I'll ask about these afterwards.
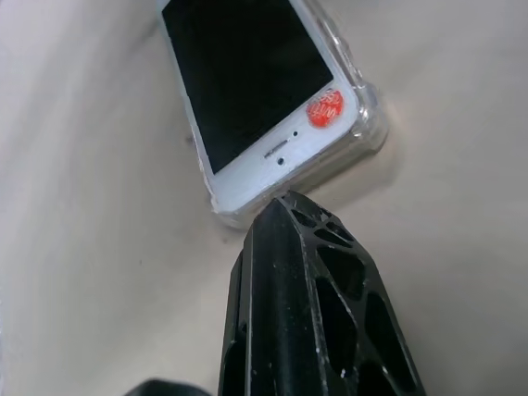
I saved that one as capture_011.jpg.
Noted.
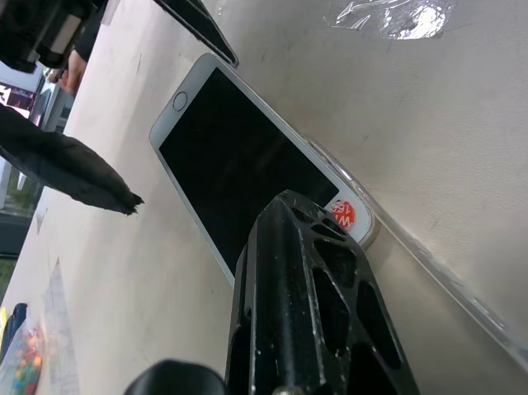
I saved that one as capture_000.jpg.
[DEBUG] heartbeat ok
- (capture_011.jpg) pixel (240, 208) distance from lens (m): 0.123
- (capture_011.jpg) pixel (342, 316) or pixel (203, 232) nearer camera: pixel (342, 316)
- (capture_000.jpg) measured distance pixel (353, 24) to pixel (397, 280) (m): 0.097
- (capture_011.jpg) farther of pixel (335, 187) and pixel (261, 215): pixel (335, 187)
